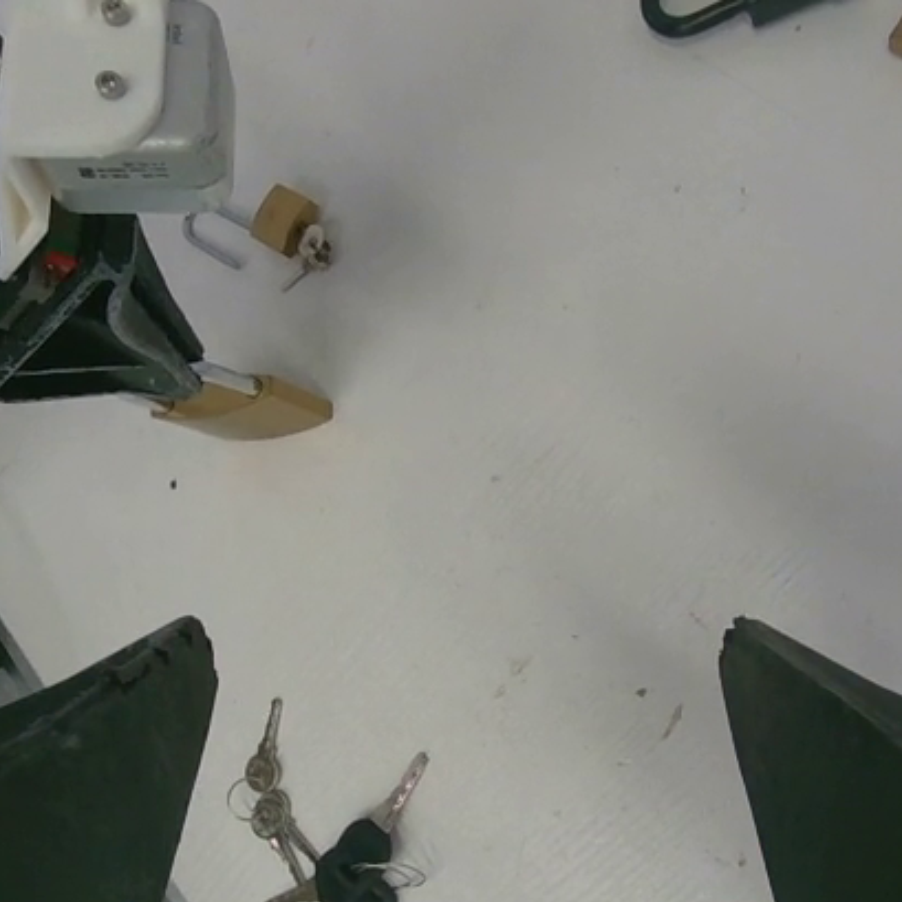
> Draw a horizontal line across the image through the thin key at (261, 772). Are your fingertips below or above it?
above
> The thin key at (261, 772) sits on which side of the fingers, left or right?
left
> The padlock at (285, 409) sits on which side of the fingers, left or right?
left
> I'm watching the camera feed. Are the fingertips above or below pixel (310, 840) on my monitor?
above
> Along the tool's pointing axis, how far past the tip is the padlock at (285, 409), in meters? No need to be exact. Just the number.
0.21
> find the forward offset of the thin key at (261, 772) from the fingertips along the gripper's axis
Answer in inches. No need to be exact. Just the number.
4
